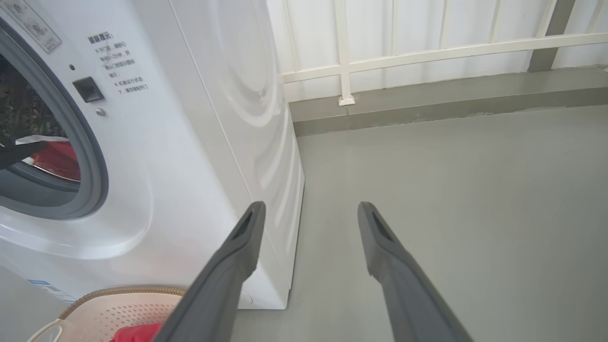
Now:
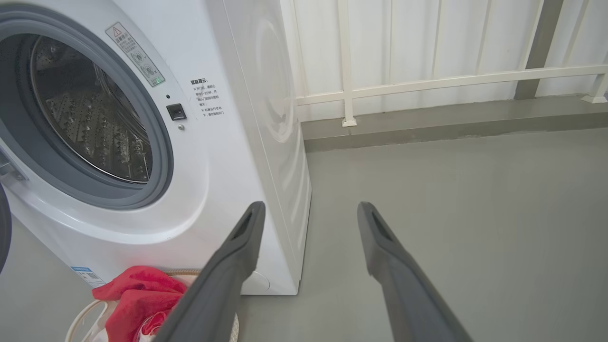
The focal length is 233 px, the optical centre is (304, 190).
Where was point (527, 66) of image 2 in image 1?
[547, 33]
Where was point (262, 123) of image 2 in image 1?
[222, 102]
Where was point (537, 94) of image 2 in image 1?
[554, 65]
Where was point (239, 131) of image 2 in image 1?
[176, 114]
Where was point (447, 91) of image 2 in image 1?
[455, 63]
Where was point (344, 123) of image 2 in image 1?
[340, 102]
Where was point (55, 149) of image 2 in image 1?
out of view
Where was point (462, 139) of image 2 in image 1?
[472, 117]
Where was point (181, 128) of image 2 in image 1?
[101, 113]
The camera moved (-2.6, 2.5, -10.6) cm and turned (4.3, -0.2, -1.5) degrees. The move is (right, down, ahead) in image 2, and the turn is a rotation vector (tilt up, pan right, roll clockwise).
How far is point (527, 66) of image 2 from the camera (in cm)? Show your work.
Match in image 1: (547, 33)
Lens distortion: too large to triangulate
Depth ≈ 108.1 cm
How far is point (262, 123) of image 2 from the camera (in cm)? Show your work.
Match in image 1: (222, 102)
Lens distortion: small
Corrected for the turn = (222, 102) rotated by (-4.3, 0.2, 1.5) degrees = (227, 120)
Disparity in x = 227 − 262 = -35 px
Pixels from centre = 227 − 304 = -77 px
Depth = (focal length × move right − pixels from centre × move ahead) / disparity = (233 × (-2.6) − (-77) × (-10.6)) / (-35) = (-605.8 − 816.2) / (-35) = -1422 / (-35) = 40.6 cm
